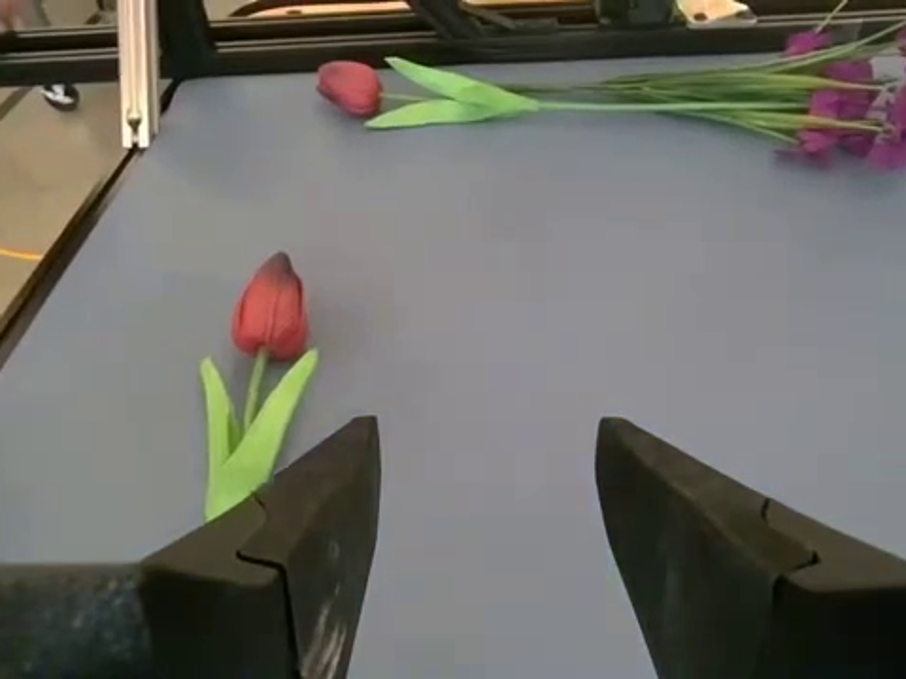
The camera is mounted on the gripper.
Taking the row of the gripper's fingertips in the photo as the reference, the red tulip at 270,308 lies above it.
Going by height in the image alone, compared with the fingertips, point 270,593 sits lower.
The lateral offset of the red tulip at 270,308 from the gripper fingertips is 8 cm to the left.
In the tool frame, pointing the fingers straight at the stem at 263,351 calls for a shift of 9 cm to the left and 4 cm down.
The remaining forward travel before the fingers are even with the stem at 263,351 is 15 cm.
